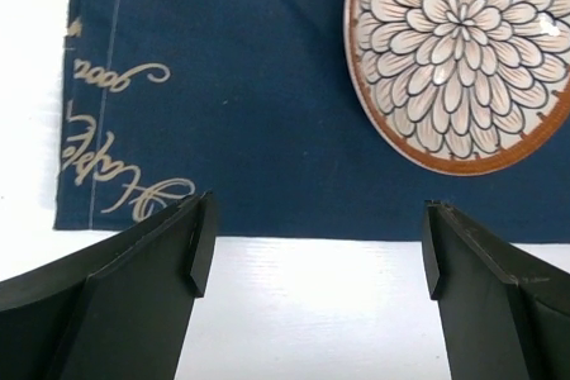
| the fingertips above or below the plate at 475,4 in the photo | below |
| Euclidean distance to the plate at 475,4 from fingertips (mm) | 256 |
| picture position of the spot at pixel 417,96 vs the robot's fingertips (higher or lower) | higher |
